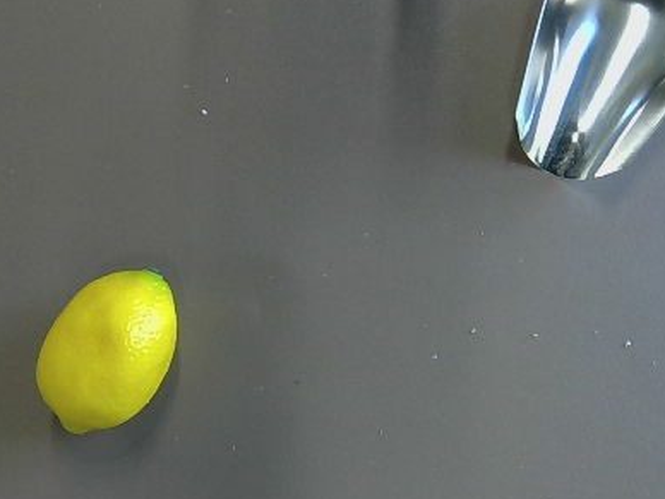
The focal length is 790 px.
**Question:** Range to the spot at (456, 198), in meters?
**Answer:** 0.461 m

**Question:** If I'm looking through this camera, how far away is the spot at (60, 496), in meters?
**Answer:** 0.440 m

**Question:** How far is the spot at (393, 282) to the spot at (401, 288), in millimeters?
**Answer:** 6 mm

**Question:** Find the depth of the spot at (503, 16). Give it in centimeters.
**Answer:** 47.9 cm

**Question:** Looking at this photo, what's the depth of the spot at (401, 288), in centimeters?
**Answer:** 45.3 cm

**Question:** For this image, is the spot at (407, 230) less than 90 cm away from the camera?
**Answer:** Yes

